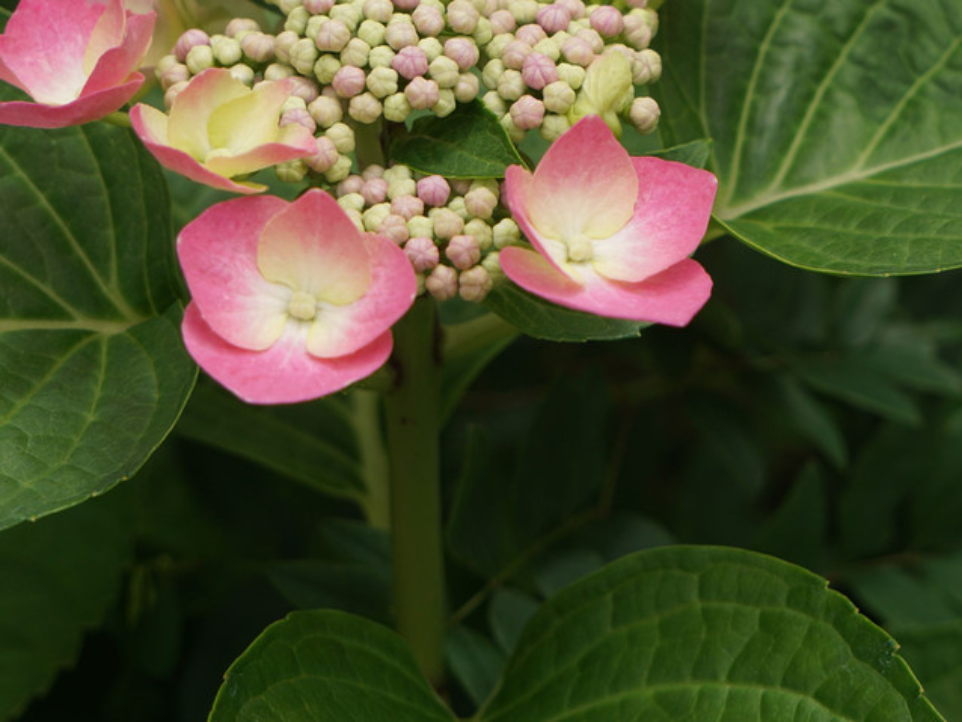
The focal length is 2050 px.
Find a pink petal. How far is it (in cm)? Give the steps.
Pixel: (614, 296)
Edges: (504, 272), (706, 302)
Size in the image = √((706 - 504)² + (302 - 272)²) = 204 px
Physical size ≈ 2.9 cm
Depth = focal length × physical size / size in the image = 2050 × 2.9 / 204 = 29.1 cm
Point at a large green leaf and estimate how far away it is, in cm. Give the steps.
Pixel: (327, 673)
Edges: (229, 673), (422, 676)
Size in the image = √((422 - 229)² + (676 - 673)²) = 193 px
Physical size ≈ 3.0 cm
Depth = focal length × physical size / size in the image = 2050 × 3.0 / 193 = 31.9 cm
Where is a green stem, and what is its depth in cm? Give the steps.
Pixel: (418, 489)
Edges: (415, 302), (436, 689)
Size in the image = √((436 - 415)² + (689 - 302)²) = 388 px
Physical size ≈ 6.3 cm
Depth = focal length × physical size / size in the image = 2050 × 6.3 / 388 = 33.3 cm
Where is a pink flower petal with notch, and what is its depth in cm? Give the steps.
Pixel: (279, 364)
Edges: (190, 354), (377, 370)
Size in the image = √((377 - 190)² + (370 - 354)²) = 188 px
Physical size ≈ 2.6 cm
Depth = focal length × physical size / size in the image = 2050 × 2.6 / 188 = 28.4 cm
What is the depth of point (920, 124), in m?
0.36
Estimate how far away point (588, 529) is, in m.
0.38
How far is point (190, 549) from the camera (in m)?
0.41
